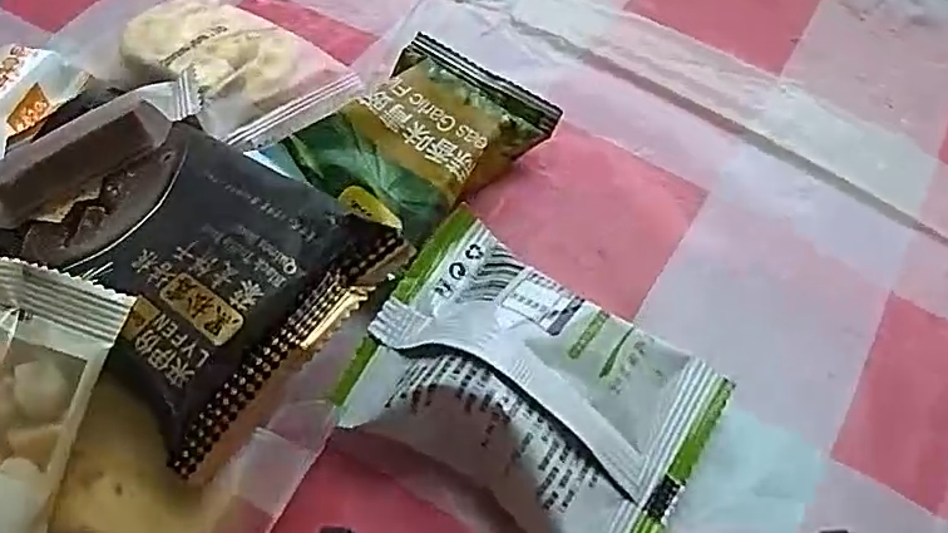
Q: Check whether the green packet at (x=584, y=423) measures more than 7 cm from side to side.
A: no
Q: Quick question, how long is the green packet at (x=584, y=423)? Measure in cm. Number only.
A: 7.4
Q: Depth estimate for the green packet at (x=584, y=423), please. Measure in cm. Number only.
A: 14.9
